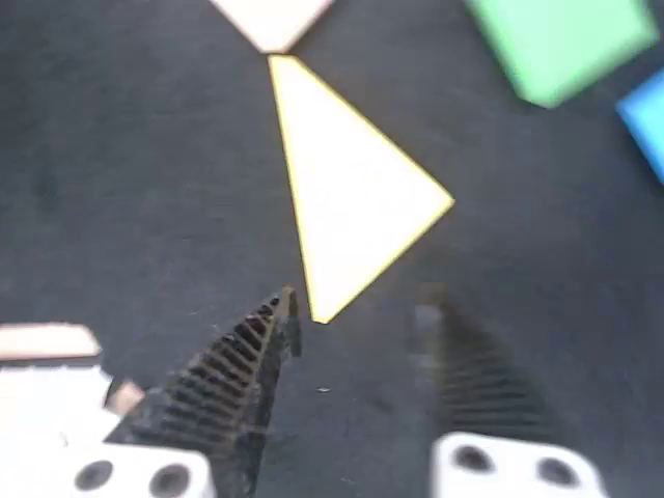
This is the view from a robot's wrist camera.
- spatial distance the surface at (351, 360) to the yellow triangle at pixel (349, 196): 3 inches
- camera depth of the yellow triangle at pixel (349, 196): 7 inches
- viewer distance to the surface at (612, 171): 7 inches
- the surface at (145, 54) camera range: 6 inches
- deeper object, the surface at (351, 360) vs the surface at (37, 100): The surface at (351, 360)
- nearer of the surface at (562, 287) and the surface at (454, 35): The surface at (454, 35)
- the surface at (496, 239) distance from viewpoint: 7 inches
